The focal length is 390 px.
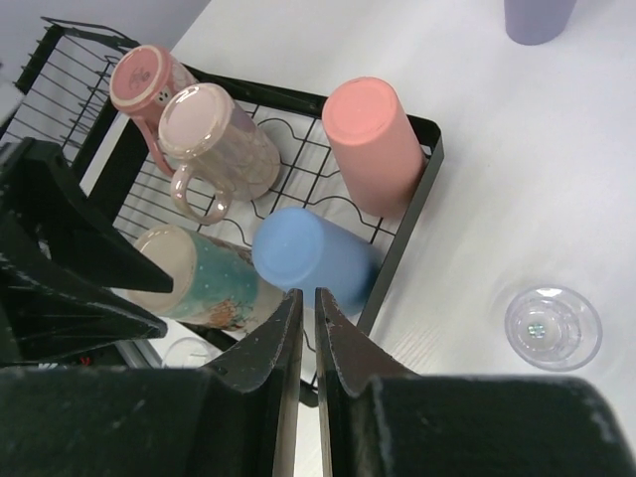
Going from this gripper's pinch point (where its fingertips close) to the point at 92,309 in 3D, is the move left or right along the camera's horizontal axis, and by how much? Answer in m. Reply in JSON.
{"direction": "left", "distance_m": 0.125}

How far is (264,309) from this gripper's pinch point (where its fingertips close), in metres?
0.26

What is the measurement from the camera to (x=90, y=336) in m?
0.24

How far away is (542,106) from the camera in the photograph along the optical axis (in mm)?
400

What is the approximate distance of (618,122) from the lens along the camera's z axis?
0.37 meters

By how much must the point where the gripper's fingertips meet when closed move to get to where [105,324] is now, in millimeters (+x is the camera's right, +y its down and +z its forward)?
(-125, 30, 85)

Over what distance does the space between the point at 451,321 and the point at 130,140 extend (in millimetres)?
470

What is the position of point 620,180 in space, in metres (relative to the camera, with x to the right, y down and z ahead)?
(0.281, -0.057, 0.357)

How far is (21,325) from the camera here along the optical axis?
207 millimetres

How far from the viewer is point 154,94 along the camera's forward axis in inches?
16.29

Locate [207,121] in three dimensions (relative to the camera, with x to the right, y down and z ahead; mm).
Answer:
(-105, -114, 368)

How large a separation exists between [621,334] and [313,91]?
0.42 metres

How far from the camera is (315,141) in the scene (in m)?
0.47

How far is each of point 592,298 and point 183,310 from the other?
1.153 ft

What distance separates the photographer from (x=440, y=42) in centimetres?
46.3

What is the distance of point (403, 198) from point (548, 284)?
154mm

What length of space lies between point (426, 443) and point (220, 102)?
38.3 cm

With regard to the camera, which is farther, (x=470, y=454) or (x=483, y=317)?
(x=483, y=317)

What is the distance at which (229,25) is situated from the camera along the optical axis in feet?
1.98

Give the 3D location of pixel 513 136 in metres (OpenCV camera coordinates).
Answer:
(0.204, -0.110, 0.403)

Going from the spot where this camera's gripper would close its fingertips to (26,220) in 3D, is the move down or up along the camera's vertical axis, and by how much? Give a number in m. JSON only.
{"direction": "up", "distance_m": 0.032}

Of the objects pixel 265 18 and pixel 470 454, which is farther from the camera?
pixel 265 18

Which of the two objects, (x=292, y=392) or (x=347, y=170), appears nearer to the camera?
(x=292, y=392)

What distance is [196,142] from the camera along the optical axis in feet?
1.20

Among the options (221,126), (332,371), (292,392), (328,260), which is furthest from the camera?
(221,126)

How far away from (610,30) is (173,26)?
640mm

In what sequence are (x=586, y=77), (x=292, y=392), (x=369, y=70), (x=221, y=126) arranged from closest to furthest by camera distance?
(x=292, y=392), (x=221, y=126), (x=586, y=77), (x=369, y=70)
